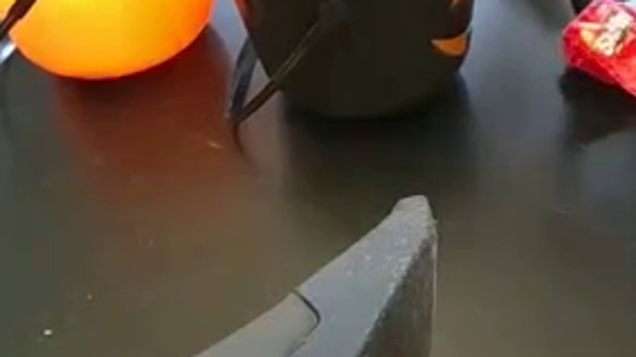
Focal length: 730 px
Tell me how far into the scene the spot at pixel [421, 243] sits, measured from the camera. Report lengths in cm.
That's 9.1 cm.

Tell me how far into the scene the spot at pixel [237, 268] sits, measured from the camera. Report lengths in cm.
That's 44.0 cm.

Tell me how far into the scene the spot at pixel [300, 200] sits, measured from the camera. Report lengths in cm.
That's 46.5 cm.

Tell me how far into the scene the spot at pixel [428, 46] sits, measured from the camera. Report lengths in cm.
That's 44.1 cm.

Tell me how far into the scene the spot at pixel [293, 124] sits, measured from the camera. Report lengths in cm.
That's 51.4 cm.

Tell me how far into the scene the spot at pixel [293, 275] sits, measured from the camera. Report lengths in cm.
That's 42.8 cm.

